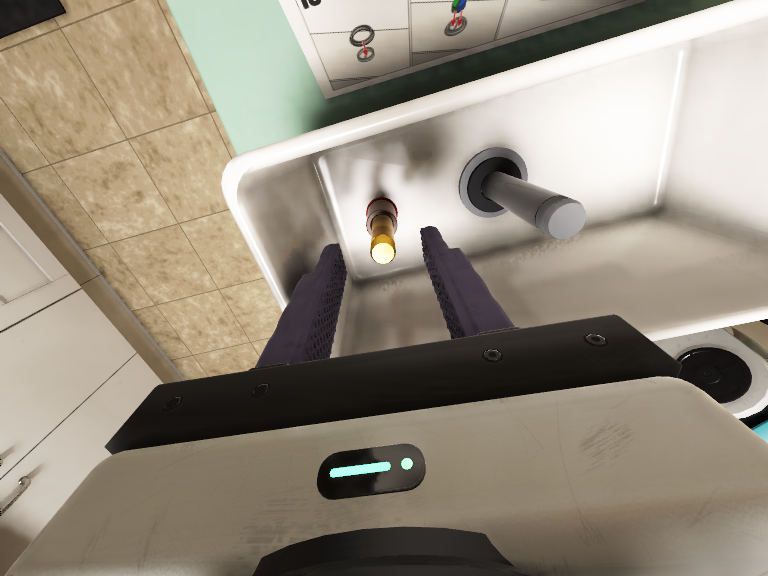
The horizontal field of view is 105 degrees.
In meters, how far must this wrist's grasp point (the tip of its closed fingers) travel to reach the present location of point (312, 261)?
0.052

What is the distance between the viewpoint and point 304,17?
182mm

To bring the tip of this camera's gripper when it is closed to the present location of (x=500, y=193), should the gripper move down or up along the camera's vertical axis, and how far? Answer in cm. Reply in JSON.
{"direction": "up", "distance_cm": 5.0}

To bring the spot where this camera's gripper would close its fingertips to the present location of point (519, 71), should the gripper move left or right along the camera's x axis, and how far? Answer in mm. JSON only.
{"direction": "right", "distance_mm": 54}

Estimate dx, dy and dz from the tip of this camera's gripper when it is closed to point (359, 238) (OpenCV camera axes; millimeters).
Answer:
(-25, -27, 105)

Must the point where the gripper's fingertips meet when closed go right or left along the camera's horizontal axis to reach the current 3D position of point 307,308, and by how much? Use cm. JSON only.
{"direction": "left", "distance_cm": 3.2}

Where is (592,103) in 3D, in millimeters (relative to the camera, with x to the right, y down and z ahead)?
(181, -160, 256)

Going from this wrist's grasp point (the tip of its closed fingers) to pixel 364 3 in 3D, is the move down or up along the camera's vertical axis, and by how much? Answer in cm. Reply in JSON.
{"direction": "up", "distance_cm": 14.9}

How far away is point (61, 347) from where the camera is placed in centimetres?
99.5

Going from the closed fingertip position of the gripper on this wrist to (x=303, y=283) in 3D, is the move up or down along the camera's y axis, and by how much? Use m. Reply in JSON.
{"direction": "down", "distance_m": 0.023}

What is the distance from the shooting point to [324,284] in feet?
0.489

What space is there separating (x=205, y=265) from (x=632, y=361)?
1.411 m

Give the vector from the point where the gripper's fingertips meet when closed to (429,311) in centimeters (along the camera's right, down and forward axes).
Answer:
(4.0, 4.6, 4.9)

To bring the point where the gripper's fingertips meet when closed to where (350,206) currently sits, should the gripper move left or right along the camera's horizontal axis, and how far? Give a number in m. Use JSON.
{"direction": "left", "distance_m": 0.032}

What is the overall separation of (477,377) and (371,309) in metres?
0.219

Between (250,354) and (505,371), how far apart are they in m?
1.579

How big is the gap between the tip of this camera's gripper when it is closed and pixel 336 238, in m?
0.112

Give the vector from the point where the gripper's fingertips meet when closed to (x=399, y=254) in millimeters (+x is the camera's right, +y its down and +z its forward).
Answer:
(18, -11, 114)

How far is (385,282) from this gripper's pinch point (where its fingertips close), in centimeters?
11.9

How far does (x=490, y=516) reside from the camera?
0.043 meters
